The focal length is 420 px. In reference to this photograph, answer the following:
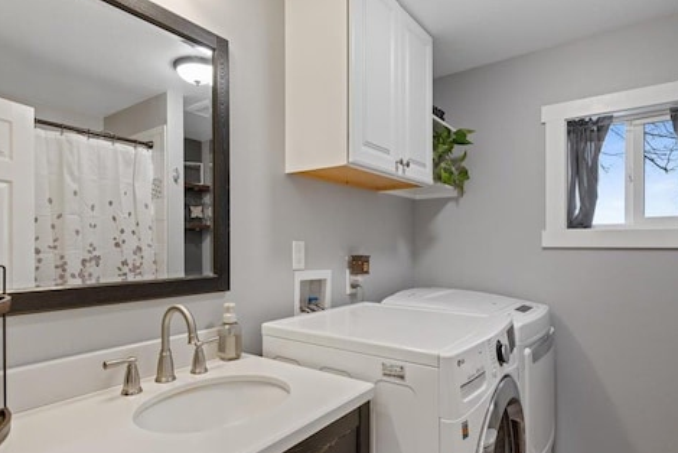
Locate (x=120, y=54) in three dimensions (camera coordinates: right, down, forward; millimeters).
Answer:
(-657, -513, 1271)

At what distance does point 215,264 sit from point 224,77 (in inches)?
26.5

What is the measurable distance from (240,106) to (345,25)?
0.50 m

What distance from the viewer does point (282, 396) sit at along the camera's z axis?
1181 mm

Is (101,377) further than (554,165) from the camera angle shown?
No

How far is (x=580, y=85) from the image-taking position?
7.51ft

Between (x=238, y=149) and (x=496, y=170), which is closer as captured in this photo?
(x=238, y=149)

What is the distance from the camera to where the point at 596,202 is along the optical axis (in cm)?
227

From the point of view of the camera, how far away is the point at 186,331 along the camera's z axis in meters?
1.37

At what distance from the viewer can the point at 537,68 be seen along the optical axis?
2416 mm

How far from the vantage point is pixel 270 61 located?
1743 millimetres

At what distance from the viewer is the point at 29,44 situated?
1.07 m

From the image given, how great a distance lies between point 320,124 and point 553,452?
2.11 m

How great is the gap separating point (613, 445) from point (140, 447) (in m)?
2.29

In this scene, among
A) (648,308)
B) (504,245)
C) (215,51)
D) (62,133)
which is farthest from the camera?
(504,245)

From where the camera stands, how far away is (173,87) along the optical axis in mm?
1397

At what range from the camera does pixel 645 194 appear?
7.13ft

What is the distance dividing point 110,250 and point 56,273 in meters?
0.15

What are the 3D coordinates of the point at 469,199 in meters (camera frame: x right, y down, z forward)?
(0.79, -0.16, 2.60)

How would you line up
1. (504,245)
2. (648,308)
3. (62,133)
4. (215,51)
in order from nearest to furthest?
1. (62,133)
2. (215,51)
3. (648,308)
4. (504,245)

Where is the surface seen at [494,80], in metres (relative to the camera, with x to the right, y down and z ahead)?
(0.91, -0.85, 2.55)

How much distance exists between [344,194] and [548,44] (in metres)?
1.38
